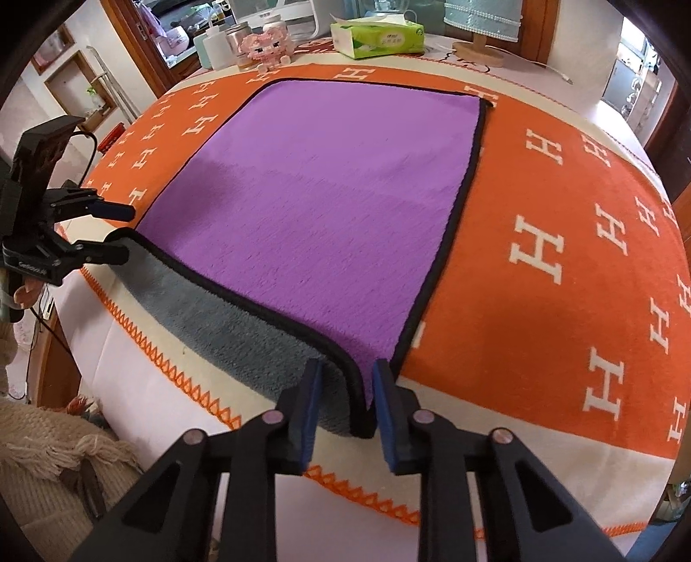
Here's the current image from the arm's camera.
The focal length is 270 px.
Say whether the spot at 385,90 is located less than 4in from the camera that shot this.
no

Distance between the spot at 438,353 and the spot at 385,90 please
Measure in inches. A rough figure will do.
11in

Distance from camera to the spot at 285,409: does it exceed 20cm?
no

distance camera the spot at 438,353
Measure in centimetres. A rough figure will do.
14cm

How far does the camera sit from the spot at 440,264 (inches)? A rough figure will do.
6in

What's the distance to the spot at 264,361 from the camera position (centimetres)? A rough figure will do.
14cm

